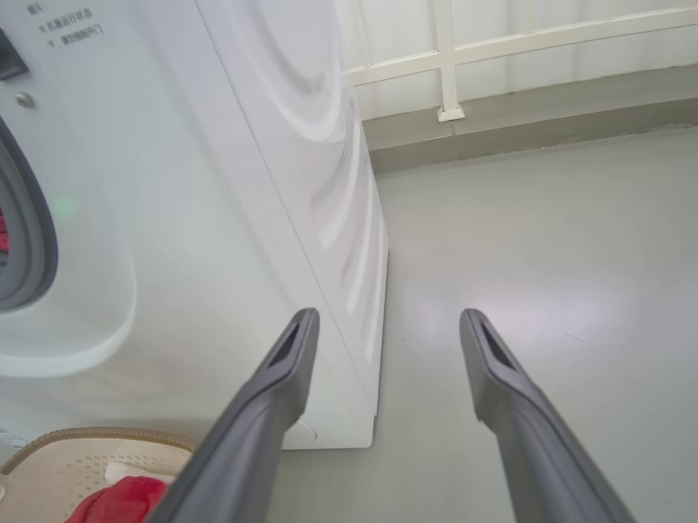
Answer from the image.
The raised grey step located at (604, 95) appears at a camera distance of 84 centimetres.
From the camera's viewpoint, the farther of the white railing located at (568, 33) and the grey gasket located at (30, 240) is the white railing.
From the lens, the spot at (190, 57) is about 17 centimetres away.
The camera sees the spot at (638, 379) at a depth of 41 centimetres.
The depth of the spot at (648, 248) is 54 centimetres.
